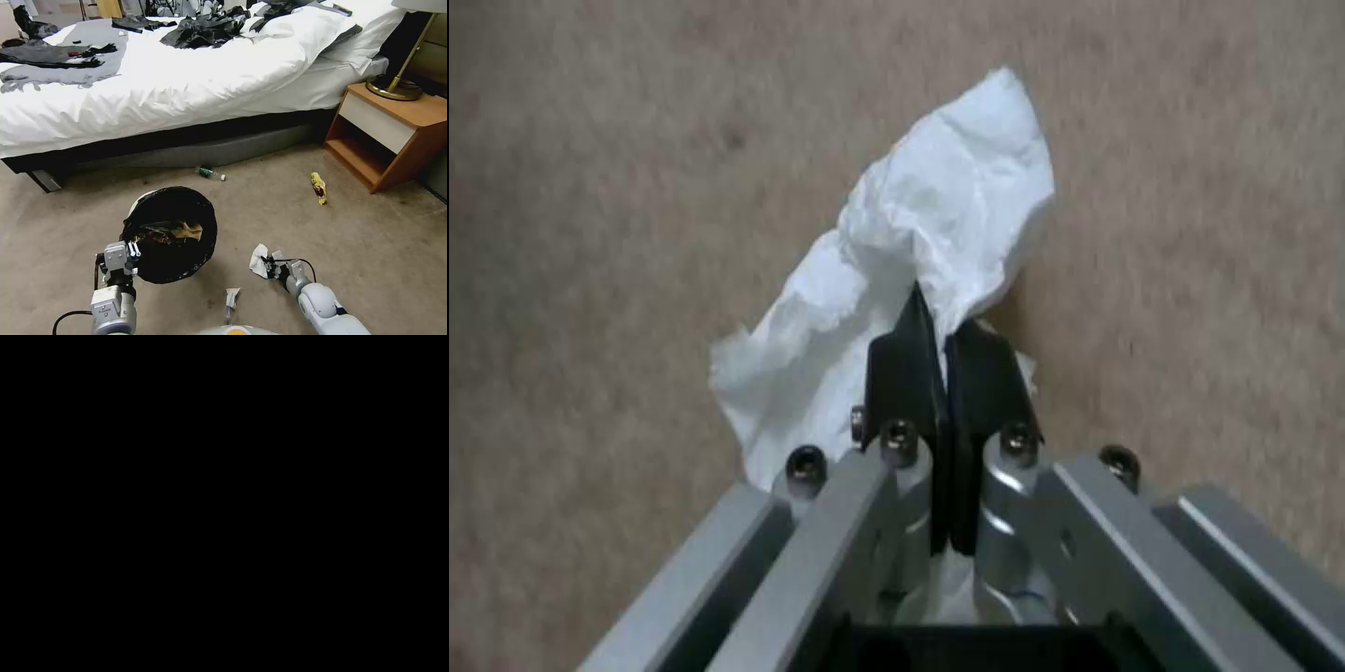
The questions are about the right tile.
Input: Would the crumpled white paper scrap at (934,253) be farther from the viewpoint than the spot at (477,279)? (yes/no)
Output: No
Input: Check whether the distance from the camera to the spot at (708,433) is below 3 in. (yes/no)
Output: No
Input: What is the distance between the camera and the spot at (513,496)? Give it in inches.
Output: 6.0 in.
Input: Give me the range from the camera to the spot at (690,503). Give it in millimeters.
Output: That's 144 mm.
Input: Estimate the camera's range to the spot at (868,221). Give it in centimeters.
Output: Looks like 13.0 cm.
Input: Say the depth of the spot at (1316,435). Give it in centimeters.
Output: It's roughly 13.4 cm from the lens.
